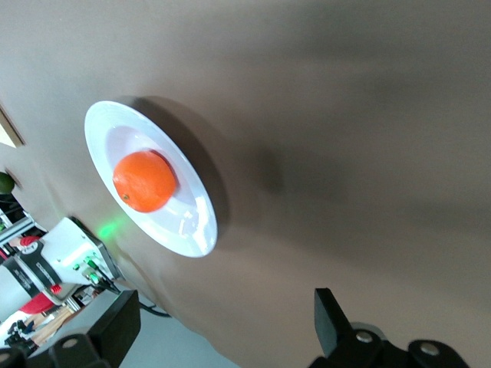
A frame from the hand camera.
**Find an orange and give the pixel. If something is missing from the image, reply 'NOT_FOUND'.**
144,180

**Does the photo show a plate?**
Yes.

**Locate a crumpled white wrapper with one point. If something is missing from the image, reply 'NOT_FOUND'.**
NOT_FOUND

